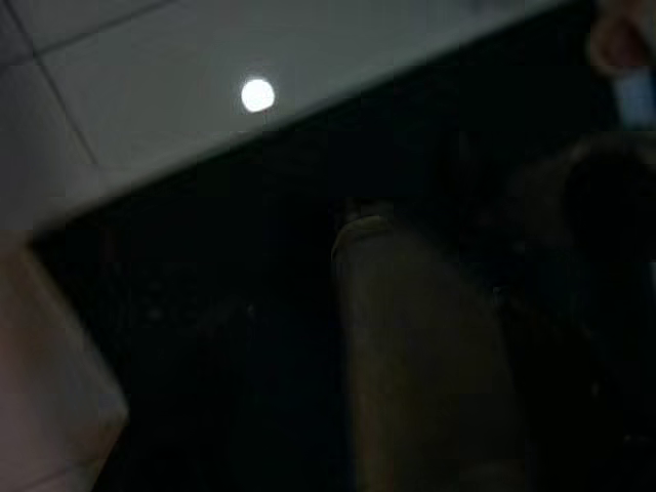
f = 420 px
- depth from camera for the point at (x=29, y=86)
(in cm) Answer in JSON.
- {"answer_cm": 52.1}
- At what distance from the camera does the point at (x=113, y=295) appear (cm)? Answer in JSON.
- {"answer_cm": 57.3}
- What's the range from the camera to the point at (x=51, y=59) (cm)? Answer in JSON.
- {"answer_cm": 51.9}
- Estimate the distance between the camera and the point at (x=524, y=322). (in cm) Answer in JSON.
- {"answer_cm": 9.4}
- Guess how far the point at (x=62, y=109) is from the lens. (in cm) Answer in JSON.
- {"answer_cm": 53.0}
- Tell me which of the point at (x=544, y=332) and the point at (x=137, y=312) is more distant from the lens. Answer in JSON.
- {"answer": "point at (x=137, y=312)"}
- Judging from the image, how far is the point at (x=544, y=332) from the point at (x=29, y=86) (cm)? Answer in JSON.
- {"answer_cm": 64.4}
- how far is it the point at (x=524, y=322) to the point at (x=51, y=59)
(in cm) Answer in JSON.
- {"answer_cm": 63.0}
